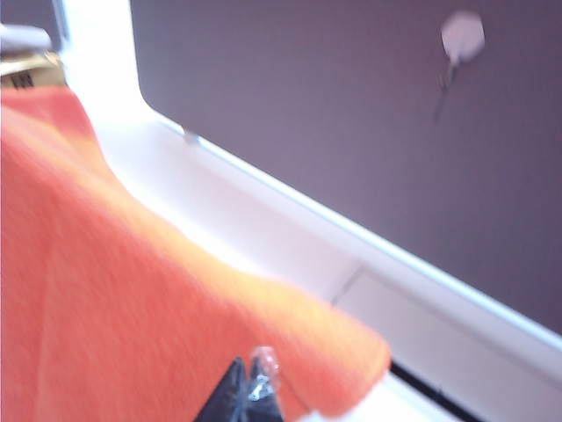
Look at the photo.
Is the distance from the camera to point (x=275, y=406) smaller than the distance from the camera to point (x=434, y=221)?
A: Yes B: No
A: Yes

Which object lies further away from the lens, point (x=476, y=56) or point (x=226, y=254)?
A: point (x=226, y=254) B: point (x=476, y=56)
A: point (x=226, y=254)

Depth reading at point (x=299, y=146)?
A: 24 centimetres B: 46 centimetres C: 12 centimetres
B: 46 centimetres

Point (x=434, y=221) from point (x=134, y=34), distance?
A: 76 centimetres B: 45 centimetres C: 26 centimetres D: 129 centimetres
B: 45 centimetres

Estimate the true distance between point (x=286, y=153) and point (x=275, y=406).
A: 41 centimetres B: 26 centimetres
A: 41 centimetres

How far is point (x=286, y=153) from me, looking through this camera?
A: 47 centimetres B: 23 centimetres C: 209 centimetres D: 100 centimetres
A: 47 centimetres

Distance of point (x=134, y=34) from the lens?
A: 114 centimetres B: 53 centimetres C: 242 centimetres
B: 53 centimetres

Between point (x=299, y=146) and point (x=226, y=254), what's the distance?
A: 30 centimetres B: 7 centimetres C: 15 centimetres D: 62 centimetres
C: 15 centimetres

